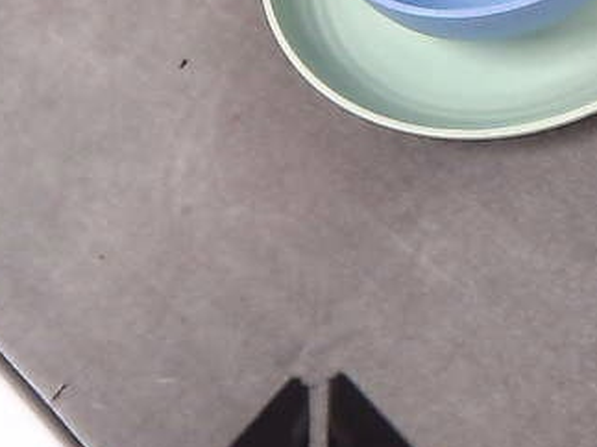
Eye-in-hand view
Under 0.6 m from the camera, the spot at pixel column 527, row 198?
Yes.

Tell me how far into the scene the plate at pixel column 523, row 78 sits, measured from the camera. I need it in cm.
About 32.7 cm.

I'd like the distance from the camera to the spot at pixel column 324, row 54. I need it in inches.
About 14.0 in.

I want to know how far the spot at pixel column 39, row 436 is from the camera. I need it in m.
About 0.356 m.

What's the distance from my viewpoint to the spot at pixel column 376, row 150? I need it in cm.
About 34.6 cm.

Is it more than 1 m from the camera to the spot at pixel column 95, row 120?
No.

